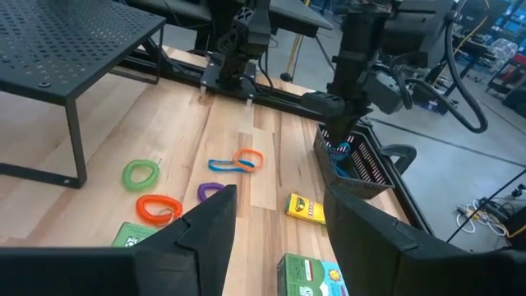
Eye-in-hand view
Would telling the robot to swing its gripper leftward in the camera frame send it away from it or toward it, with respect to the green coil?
Toward it.
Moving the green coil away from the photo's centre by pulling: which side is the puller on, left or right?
Left.
